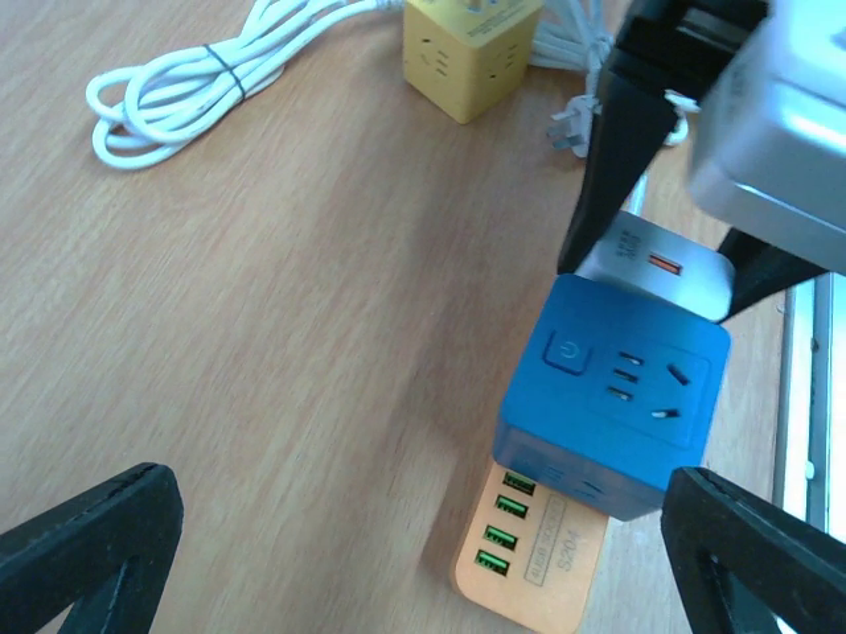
Suppose a pointer is wrongly resting on the yellow cube adapter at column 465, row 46 instead of the blue socket block at column 610, row 402. To fix it, should it slide right or left in the picture?
=> Right.
In the image, which direction should the blue socket block at column 610, row 402 be nudged to increase its distance from the yellow cube adapter, left or right?
=> Right.
Starting at the camera, which would the arm touch after the longer straight move, the blue socket block at column 610, row 402 or the yellow cube adapter?
=> The yellow cube adapter.
A gripper starting at the camera moves straight at a fixed speed. Which of the blue socket block at column 610, row 402 or the yellow cube adapter takes more time to reach?
=> The yellow cube adapter.
